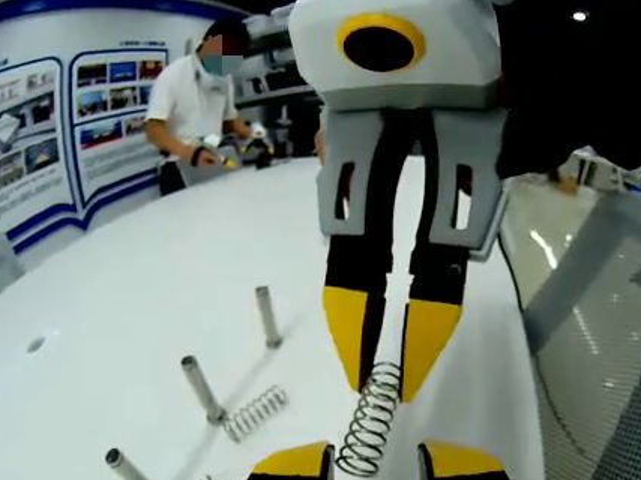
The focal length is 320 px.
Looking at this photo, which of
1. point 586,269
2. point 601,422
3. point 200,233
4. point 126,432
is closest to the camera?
point 601,422

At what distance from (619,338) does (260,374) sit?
299 mm

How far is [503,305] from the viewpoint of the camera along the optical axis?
0.964ft

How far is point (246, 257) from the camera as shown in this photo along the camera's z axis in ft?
1.59

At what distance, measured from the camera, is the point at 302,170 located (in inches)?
50.72

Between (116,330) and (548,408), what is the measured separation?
47.3 centimetres

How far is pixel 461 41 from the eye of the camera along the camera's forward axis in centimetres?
8.1

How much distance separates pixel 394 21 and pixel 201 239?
0.59 meters

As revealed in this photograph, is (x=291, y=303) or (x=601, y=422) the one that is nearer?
(x=601, y=422)

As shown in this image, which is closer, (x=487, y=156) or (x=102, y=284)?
(x=487, y=156)

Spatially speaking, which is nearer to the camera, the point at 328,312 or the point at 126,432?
the point at 328,312

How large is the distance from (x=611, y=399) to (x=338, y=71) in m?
0.27

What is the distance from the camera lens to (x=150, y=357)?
0.28m

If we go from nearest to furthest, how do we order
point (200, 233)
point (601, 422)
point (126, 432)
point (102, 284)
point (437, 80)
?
point (437, 80)
point (601, 422)
point (126, 432)
point (102, 284)
point (200, 233)

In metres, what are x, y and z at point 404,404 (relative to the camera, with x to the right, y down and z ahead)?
(0.058, 0.116, 0.198)

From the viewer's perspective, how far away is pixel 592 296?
8.04 inches

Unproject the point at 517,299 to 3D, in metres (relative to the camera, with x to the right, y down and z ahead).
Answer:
(0.219, 0.061, 0.303)

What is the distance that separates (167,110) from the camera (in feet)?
3.85

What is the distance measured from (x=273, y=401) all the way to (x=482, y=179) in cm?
20.3

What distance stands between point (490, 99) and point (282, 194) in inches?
31.90

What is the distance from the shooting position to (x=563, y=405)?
0.18 m

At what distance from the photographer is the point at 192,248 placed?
56.1cm

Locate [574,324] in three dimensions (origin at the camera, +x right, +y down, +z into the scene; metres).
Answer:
(0.231, 0.070, 0.216)
